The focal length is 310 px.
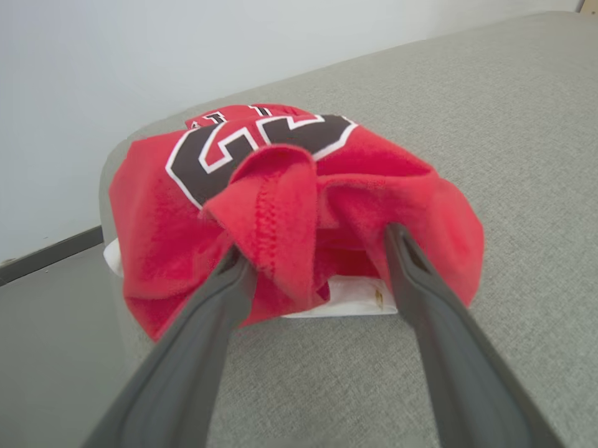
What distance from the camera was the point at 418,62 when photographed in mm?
394

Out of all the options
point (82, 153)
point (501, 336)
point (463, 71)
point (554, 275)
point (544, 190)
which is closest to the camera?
point (501, 336)

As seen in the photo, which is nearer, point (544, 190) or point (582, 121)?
point (544, 190)

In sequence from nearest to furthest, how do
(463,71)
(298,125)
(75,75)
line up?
1. (298,125)
2. (463,71)
3. (75,75)

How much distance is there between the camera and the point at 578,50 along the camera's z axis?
39.5 cm

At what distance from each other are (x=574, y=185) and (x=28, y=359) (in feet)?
2.732

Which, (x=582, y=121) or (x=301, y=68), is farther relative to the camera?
(x=301, y=68)

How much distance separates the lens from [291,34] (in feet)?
2.212

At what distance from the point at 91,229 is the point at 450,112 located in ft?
2.520

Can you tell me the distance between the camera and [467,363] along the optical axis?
0.063 metres

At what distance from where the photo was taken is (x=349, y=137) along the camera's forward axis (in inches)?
4.83

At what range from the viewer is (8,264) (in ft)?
2.186

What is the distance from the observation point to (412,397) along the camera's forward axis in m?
0.149

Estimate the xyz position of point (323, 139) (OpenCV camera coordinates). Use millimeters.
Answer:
(10, -34, 125)

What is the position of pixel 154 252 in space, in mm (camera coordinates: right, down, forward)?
(-68, 13, 147)

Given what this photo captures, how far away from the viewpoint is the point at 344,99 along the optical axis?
33.8 cm

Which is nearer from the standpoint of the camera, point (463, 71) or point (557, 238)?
point (557, 238)

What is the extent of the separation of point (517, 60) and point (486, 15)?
0.749m

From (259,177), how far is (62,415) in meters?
0.626

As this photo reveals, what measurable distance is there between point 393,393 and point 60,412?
0.596 metres

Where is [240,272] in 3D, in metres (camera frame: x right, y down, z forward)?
(-0.016, 0.014, 0.087)

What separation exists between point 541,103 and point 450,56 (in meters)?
0.143

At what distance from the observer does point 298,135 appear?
5.13 inches
